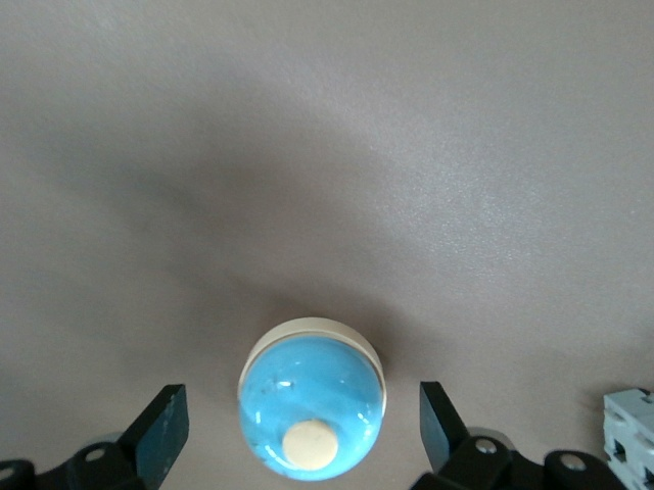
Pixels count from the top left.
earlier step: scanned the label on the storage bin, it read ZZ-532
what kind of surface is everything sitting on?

a plain greyish, slightly shiny surface

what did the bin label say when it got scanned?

ZZ-532

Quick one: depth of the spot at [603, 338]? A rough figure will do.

around 17 cm

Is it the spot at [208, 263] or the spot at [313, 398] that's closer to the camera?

the spot at [313, 398]

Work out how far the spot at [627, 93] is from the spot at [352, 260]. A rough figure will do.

around 13 cm

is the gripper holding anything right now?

no, nothing's in its grip

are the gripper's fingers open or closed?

open

